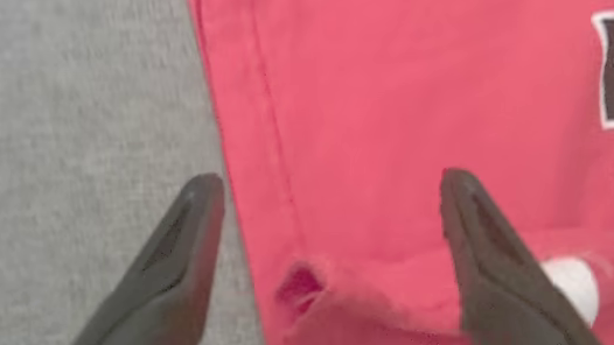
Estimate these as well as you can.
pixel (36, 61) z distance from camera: 16 cm
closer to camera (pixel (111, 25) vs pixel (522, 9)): Pixel (111, 25)
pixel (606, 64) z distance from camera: 21 cm
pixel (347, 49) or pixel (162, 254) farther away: Pixel (347, 49)
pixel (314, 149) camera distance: 17 cm
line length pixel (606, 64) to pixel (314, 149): 12 cm
